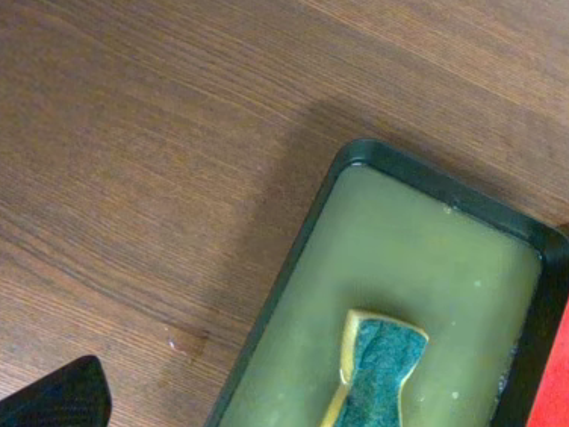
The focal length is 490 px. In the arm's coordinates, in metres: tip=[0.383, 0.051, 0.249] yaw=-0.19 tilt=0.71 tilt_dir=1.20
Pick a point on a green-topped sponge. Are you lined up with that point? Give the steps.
Green-topped sponge: pixel (385, 344)
Where the gripper would land if lowered vertically: (294, 340)
Error right in the image ≈ 0.059 m
Error up in the image ≈ -0.002 m
Image right, in the arm's axes = (cos(yaw), sin(yaw)) = (cos(-0.19), sin(-0.19)) = (0.982, -0.189)
Image up, in the arm's axes = (-sin(yaw), cos(yaw)) = (0.189, 0.982)
Move = error right × image right + error up × image up = 0.059 × (0.982, -0.189) + (-0.002) × (0.189, 0.982) = (0.058, -0.013) m
New position = tip + move = (0.383, 0.051) + (0.058, -0.013) = (0.441, 0.038) m
Distance to move = √(0.058² + (-0.013)²) = 0.059 m
Lined up (within 0.02 m)? 0.059 ≥ 0.02, so no
